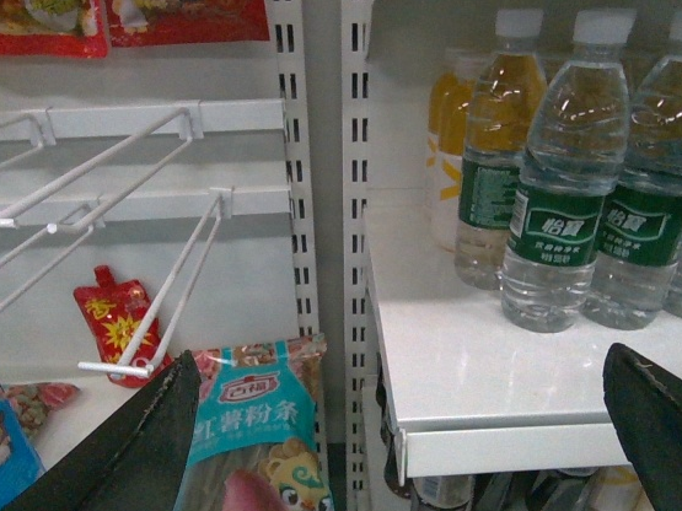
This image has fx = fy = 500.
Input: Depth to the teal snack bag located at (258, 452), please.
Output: 520 mm
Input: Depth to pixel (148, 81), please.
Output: 515 mm
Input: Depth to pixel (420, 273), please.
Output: 470 mm
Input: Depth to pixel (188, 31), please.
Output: 461 mm
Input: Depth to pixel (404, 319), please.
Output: 404 mm
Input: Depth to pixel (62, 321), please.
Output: 658 mm
